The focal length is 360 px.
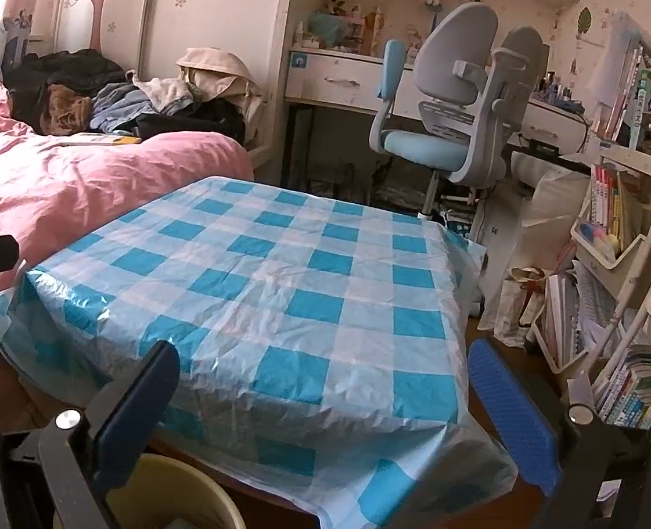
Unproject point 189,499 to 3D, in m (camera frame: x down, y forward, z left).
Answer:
(0.304, 0.362, 0.173)

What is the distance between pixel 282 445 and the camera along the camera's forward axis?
0.286 meters

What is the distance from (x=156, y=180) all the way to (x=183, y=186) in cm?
6.4

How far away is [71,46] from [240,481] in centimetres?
189.3

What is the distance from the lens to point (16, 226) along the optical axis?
34.4cm

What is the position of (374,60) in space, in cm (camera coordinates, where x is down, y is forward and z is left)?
(-72.8, 112.2, -17.8)

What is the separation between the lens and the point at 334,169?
5.690ft

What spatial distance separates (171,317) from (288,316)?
11.6 centimetres

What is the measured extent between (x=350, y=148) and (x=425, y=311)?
4.971ft

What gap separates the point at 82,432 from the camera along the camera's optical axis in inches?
2.55

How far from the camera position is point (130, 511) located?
35.2 cm

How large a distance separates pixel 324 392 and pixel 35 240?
15.65 inches

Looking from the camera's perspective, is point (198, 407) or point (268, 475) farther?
point (268, 475)

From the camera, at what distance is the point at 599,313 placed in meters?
0.721

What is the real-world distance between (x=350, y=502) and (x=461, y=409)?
134mm

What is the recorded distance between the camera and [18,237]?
0.331 meters

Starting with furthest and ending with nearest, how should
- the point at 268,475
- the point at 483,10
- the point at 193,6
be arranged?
the point at 193,6 > the point at 483,10 > the point at 268,475

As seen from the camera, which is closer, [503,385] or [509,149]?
[503,385]

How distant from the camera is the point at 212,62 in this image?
101.5 centimetres

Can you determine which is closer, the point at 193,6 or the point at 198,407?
the point at 198,407

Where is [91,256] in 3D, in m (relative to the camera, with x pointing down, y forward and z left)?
(-0.006, 0.379, 0.293)

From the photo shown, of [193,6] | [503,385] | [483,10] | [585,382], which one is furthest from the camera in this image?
[193,6]

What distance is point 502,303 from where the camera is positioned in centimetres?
104.7
